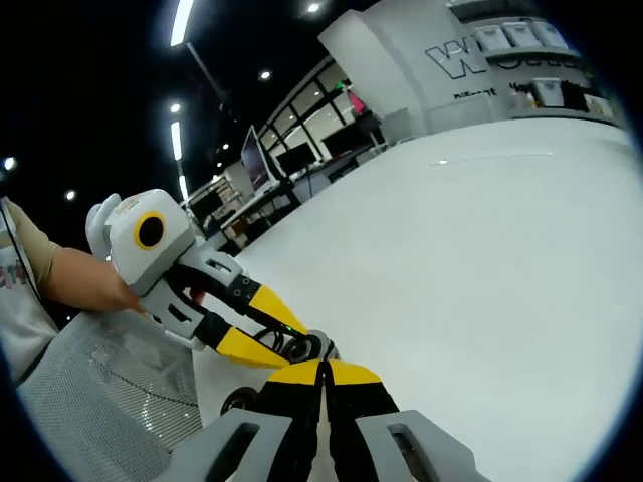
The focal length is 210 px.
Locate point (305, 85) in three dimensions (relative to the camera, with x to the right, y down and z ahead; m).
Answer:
(-0.293, -2.687, 2.621)

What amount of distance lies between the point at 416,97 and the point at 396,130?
0.436 m

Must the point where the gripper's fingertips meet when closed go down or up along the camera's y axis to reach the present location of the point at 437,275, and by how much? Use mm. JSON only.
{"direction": "up", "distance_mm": 44}

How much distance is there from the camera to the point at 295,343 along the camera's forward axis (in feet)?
0.454

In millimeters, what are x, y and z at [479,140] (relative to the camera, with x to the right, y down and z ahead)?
(434, -318, 413)

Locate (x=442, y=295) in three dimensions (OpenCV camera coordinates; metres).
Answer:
(0.086, 0.031, 0.136)

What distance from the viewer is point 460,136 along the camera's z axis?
1.805 ft

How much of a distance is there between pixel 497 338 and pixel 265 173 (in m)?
0.761

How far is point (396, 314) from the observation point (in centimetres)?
14.6

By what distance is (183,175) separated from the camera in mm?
3193

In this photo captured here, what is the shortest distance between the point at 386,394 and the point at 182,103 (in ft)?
9.382

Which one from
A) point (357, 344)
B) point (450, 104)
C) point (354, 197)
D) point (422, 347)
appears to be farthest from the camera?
point (450, 104)

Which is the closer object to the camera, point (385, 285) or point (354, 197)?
point (385, 285)

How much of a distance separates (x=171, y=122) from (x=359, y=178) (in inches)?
106.35

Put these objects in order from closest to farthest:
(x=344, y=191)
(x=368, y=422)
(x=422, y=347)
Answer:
(x=368, y=422), (x=422, y=347), (x=344, y=191)

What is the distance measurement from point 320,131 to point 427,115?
9.047 feet

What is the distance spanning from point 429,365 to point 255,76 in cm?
317.9

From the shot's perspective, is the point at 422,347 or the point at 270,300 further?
the point at 270,300

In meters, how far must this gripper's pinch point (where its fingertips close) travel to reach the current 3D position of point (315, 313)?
0.070

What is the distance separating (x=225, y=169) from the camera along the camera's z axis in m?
4.033

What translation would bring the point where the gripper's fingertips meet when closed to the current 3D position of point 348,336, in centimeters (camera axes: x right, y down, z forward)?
(1.4, 0.1, 2.6)

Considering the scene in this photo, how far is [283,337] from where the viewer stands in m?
0.184

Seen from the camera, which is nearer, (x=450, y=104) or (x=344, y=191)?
(x=344, y=191)

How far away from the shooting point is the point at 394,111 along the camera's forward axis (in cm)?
171.1

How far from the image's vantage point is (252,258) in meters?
0.470

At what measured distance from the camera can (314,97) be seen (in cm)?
279.1

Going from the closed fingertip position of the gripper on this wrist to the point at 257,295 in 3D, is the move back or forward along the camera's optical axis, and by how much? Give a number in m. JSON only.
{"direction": "forward", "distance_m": 0.020}
